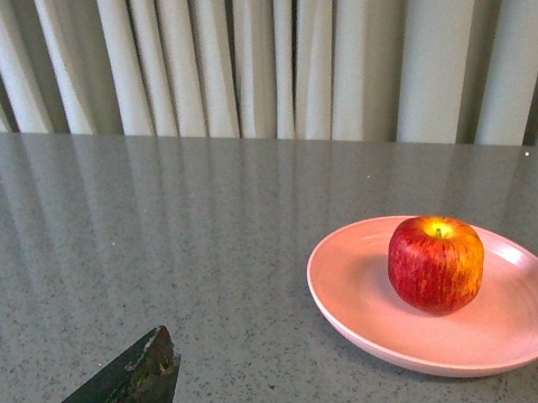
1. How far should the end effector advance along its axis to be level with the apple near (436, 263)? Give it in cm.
18 cm.
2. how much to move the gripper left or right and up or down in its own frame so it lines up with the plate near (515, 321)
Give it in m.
Right 0.14 m, down 0.15 m.
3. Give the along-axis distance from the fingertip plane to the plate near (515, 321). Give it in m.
0.17 m.
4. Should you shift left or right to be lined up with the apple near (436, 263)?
Right.
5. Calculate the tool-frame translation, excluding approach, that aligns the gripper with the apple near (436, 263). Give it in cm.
Right 8 cm, down 10 cm.
